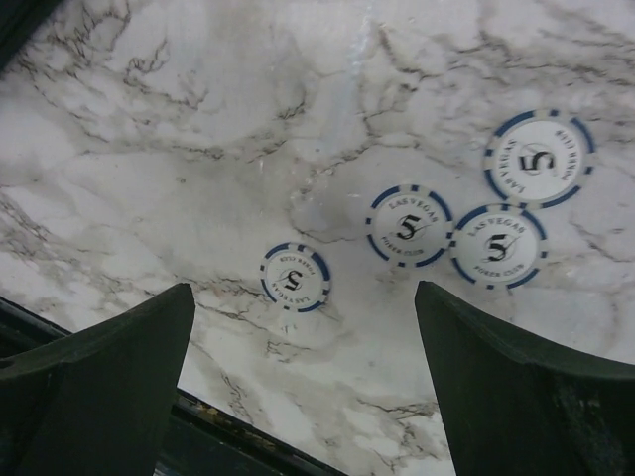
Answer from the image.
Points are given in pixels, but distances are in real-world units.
The distance of point (221, 74) from point (343, 128) is about 6.7 centimeters.
The distance of point (550, 284) from point (501, 248) is about 2.7 centimeters.
The distance of point (179, 264) from point (330, 444) is about 14.7 centimeters.
Seen from the camera, point (221, 74) lies at a depth of 18.9 centimeters.
From the look of it, point (330, 444) is 24.4 centimeters from the camera.
Between point (179, 264) and point (501, 248), the one lying at greater depth is point (179, 264).
